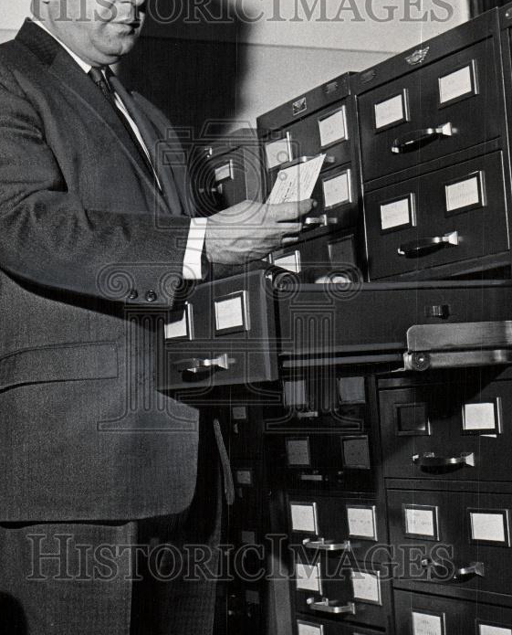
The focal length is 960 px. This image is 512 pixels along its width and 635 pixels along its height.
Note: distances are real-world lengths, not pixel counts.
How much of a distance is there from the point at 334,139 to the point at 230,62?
0.30 m

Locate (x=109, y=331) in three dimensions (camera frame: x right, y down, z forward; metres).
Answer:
(-0.28, 0.03, 1.84)

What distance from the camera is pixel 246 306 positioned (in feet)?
5.51

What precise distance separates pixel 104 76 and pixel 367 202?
0.61m

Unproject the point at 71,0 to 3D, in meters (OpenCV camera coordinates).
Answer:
(-0.37, -0.63, 1.89)

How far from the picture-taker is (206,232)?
5.99 feet

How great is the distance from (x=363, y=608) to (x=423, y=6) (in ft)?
4.16

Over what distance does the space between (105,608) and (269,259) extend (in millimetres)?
745

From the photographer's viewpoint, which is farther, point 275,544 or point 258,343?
point 275,544

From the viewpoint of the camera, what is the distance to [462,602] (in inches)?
75.0

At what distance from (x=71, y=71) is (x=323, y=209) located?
0.61 m

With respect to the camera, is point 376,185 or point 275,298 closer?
point 275,298

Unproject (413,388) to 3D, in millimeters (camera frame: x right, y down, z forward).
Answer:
(325, 146, 1992)

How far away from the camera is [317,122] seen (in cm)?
209

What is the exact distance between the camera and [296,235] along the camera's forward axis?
1945mm

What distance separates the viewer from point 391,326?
1765mm

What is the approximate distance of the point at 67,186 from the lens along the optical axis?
1.83 metres

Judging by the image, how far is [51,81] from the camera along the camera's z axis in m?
1.88

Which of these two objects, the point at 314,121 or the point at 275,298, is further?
the point at 314,121

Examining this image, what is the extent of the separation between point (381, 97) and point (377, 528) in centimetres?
90

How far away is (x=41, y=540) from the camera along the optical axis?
1844 mm
